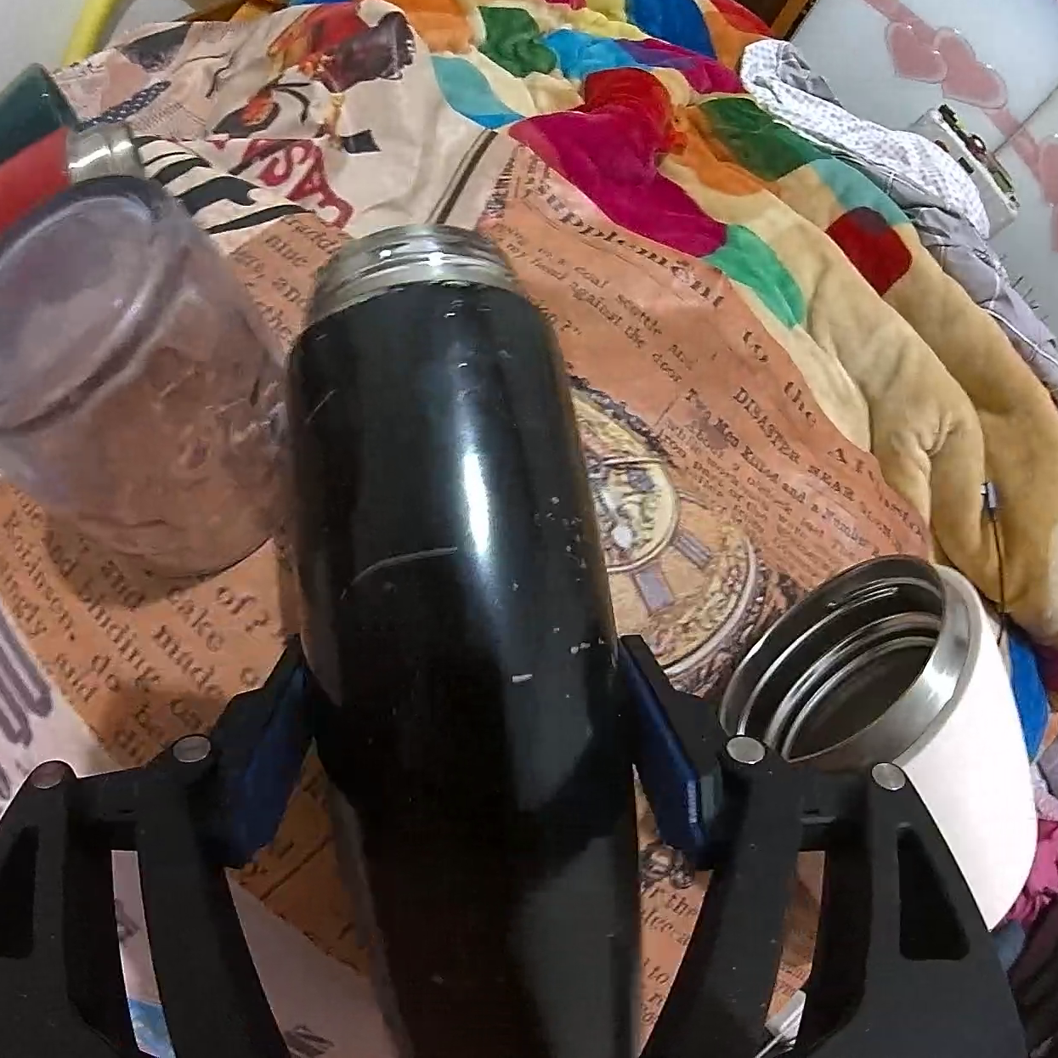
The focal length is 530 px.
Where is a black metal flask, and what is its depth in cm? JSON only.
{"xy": [451, 568], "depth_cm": 8.3}
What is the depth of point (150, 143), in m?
0.164
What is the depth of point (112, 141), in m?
0.110
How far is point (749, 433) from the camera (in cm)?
27.0
